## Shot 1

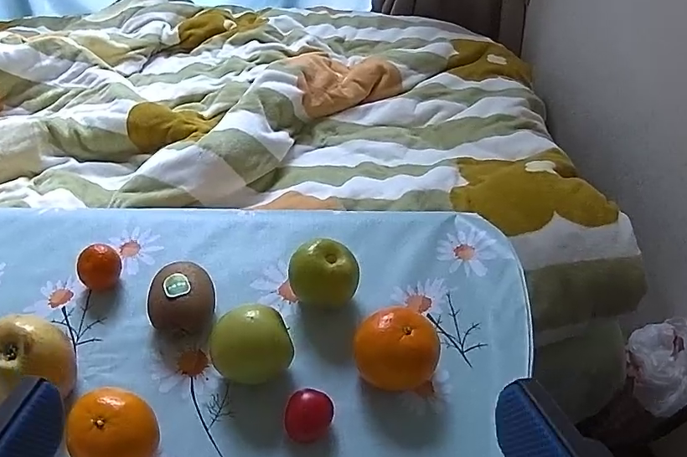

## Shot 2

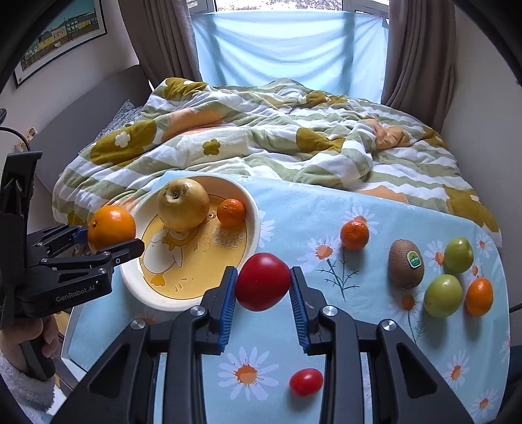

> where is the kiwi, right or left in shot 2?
Right.
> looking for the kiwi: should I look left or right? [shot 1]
Left.
